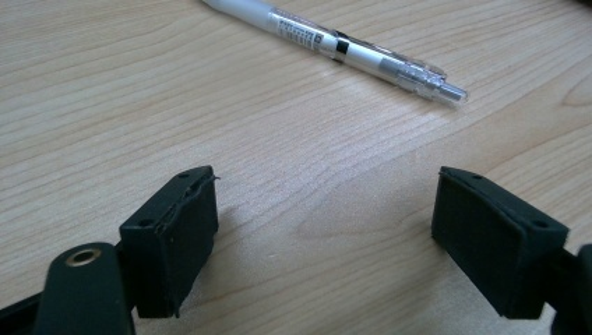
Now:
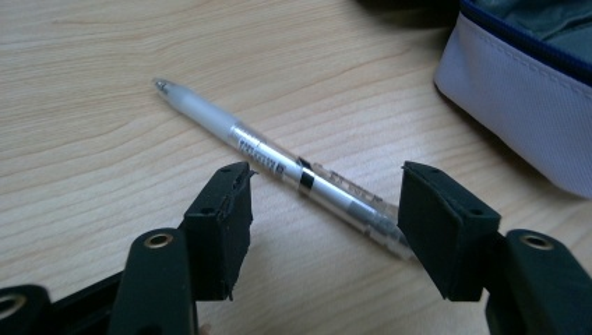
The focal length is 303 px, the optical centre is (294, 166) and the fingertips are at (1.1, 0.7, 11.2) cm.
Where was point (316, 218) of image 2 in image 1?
[350, 80]
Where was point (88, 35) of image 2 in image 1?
out of view
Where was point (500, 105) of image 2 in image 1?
out of view
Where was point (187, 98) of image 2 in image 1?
out of view
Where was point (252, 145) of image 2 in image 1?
[290, 23]
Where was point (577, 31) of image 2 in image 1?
out of view
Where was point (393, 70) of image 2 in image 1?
out of view
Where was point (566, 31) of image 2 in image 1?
out of view
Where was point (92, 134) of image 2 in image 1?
[142, 33]
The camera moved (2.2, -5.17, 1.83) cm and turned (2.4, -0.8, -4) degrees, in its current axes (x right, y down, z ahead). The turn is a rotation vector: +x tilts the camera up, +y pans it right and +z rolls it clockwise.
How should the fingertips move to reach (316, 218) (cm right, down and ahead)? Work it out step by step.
In image 1: (350, 80)
Lens distortion: small
Without the rotation = (350, 80) rotated by (-2.4, 0.8, 4) degrees = (359, 98)
Disparity in y = 98 - 218 = -120 px
Pixels from centre = 98 - 166 = -68 px
Depth = (focal length * move down - pixels from centre * move ahead) / disparity = (303 * (-5.17) - (-68) * 1.83) / (-120) = (-1566.51 - (-124.44)) / (-120) = -1442.07 / (-120) = 12.0 cm
Right of the camera = (x - centre x) * depth / focal length = (316 - 294) * 12.0 / 303 = 0.9 cm
Down from the camera = (y - centre y) * depth / focal length = (218 - 166) * 12.0 / 303 = 2.1 cm
Offset = (right, down, depth) - fingertips = (0.9, 2.1, 12.0) - (1.1, 0.7, 11.2) = (-0.2, 1.4, 0.8) cm
Would closing now pinch that exact spot? maybe
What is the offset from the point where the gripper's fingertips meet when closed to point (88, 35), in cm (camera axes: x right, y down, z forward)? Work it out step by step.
In image 1: out of view, so can't triangulate
Estimated depth ~ 17.4 cm
Right of the camera ~ -12.0 cm
Down from the camera ~ -7.6 cm
Offset = (right, down, depth) - fingertips = (-12.0, -7.6, 17.4) - (1.1, 0.7, 11.2) = (-13.1, -8.3, 6.2) cm
Would closing now pinch that exact spot? no
